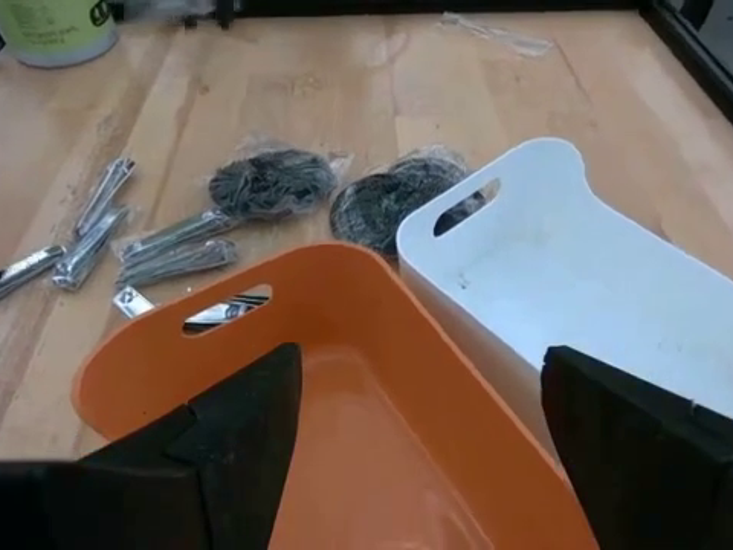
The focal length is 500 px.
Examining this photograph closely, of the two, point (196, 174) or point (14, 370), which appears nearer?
point (14, 370)

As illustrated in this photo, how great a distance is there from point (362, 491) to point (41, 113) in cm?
44.1

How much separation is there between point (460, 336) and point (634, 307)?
143 millimetres

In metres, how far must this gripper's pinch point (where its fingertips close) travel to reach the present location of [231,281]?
0.143

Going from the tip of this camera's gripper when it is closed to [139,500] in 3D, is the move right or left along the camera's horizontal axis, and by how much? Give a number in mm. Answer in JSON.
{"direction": "left", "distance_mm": 33}

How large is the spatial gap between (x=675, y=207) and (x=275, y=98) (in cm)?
35.1

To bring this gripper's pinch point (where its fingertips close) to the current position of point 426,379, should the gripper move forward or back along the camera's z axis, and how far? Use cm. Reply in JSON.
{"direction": "forward", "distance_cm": 12.3}

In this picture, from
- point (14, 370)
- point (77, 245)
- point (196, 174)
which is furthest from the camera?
point (196, 174)

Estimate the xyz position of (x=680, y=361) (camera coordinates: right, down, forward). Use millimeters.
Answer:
(182, 50, 281)

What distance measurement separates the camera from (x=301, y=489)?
240mm

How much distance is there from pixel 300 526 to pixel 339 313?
0.347 ft

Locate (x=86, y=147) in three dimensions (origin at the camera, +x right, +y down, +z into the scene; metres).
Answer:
(-0.238, -0.108, 0.417)

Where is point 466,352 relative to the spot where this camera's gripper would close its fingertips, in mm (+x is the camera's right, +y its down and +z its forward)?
(34, 17, 117)

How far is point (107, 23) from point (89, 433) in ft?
1.451

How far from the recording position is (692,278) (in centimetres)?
26.6

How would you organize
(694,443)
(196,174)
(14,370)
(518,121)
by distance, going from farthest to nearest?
1. (518,121)
2. (196,174)
3. (14,370)
4. (694,443)

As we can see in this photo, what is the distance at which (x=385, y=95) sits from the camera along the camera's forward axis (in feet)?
1.517

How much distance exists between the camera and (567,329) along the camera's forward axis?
0.296m

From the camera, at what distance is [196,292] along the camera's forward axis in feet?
0.733

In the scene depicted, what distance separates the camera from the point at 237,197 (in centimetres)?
36.7

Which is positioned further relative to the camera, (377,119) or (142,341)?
(377,119)

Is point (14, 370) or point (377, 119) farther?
point (377, 119)

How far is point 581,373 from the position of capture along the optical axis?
0.286 ft

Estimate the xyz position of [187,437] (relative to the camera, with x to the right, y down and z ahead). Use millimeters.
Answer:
(-23, 21, 64)

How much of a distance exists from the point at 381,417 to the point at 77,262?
225 millimetres

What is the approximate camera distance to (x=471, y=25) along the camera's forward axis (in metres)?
0.548

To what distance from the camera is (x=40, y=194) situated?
379 mm
